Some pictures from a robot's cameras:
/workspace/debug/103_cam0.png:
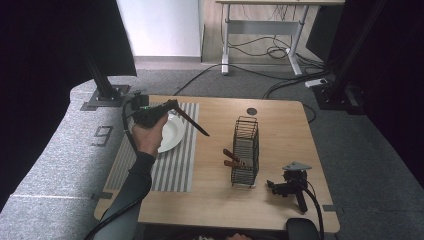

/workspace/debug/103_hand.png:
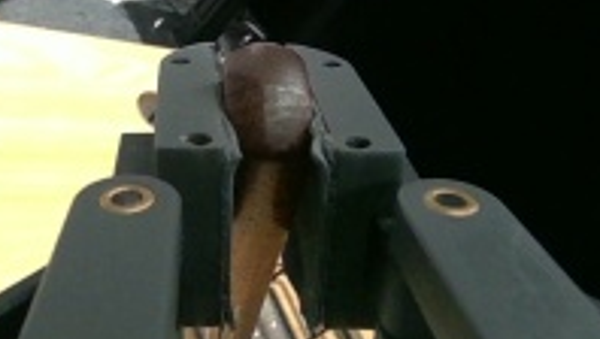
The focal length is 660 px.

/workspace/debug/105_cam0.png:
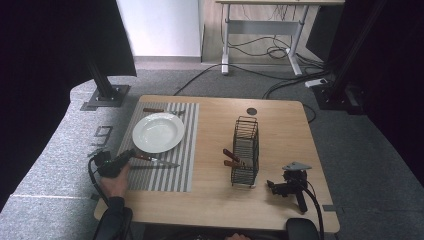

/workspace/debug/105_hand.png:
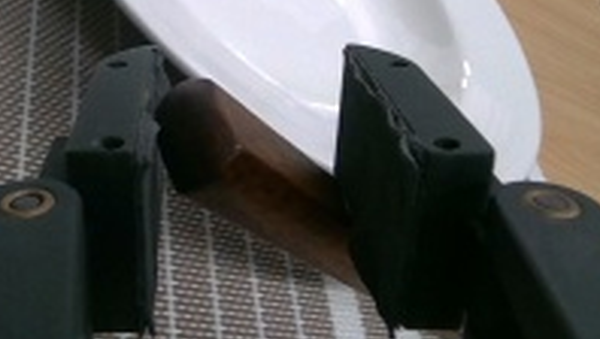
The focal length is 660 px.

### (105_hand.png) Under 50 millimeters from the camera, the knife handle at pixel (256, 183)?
no

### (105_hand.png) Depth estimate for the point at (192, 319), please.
157 millimeters

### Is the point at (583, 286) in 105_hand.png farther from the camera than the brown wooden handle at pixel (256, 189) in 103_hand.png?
no

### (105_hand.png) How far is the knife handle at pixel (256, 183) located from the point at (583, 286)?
43 millimeters

